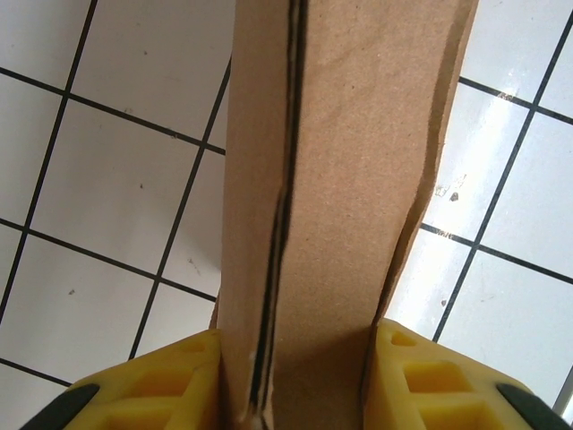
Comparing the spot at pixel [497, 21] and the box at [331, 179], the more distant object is the spot at pixel [497, 21].
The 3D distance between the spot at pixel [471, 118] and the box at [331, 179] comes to 21.2 cm.
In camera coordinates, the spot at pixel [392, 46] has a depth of 6.5 cm.
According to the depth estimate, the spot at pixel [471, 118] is 23.6 cm from the camera.
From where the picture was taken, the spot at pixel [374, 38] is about 6.4 cm away.
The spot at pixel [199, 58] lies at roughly 23.6 cm from the camera.
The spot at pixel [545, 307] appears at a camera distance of 24.7 cm.
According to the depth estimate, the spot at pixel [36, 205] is 24.8 cm from the camera.
